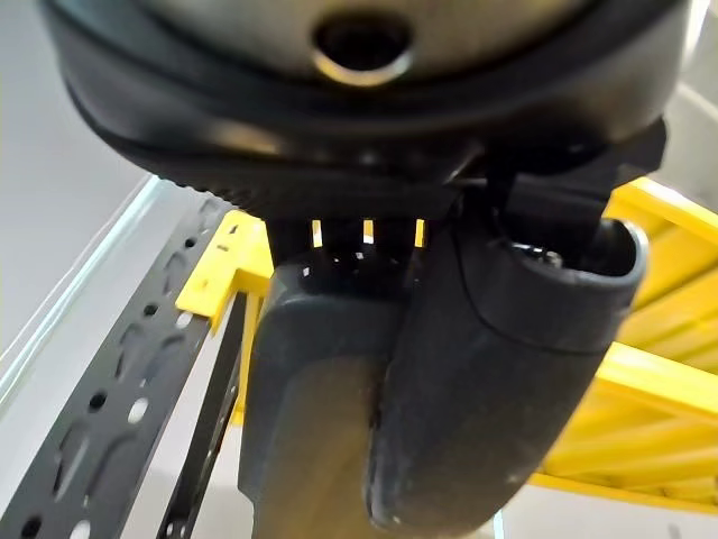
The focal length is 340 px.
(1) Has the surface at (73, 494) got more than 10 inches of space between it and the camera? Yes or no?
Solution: No.
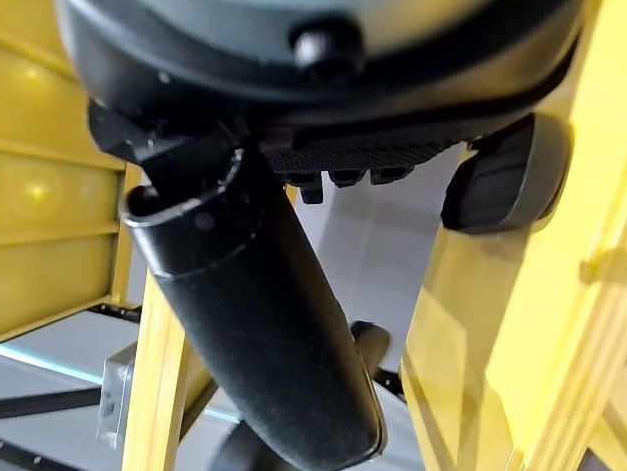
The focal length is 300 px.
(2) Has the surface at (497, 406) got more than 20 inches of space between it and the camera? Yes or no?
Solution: No.
